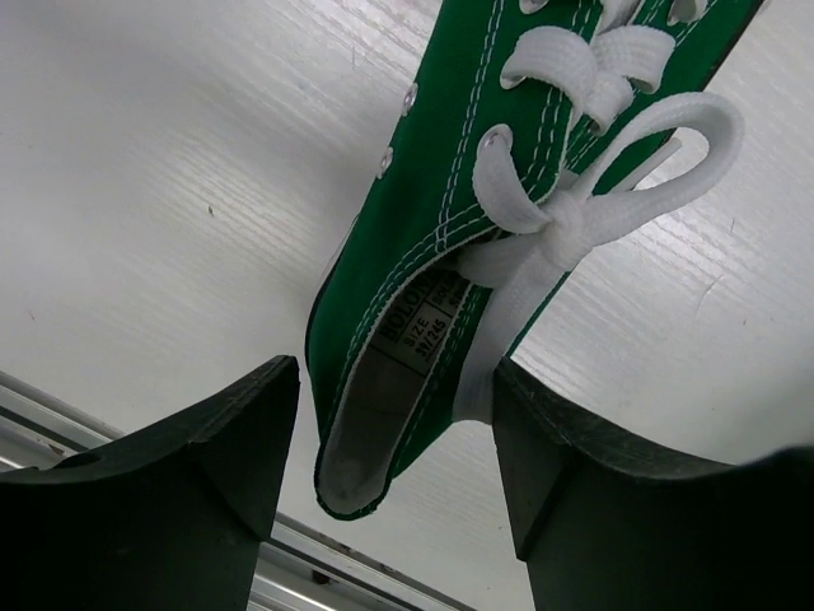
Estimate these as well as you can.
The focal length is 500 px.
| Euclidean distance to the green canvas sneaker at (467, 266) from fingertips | 2 inches. |
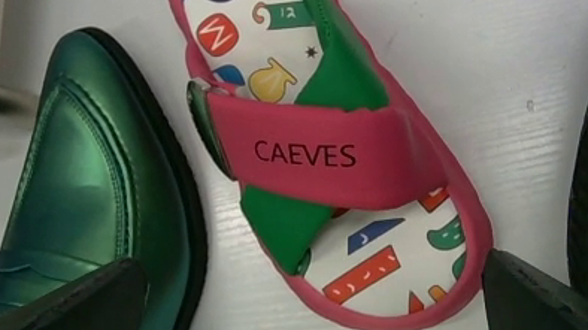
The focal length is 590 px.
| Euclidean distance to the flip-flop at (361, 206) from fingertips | 4 inches. |
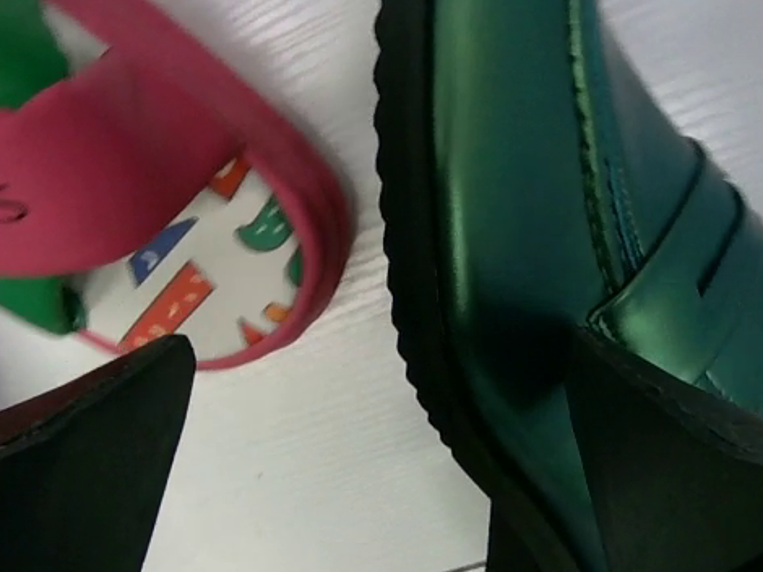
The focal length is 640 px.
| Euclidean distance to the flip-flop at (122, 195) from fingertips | 3 inches. |
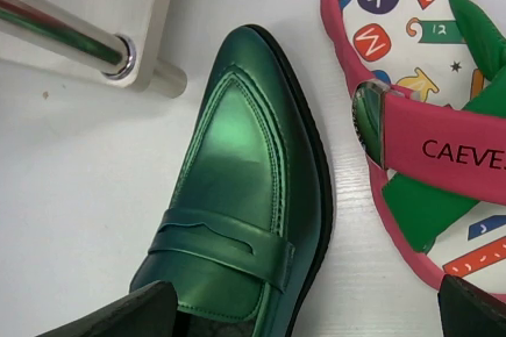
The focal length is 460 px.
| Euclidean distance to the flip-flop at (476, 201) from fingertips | 5 inches. |
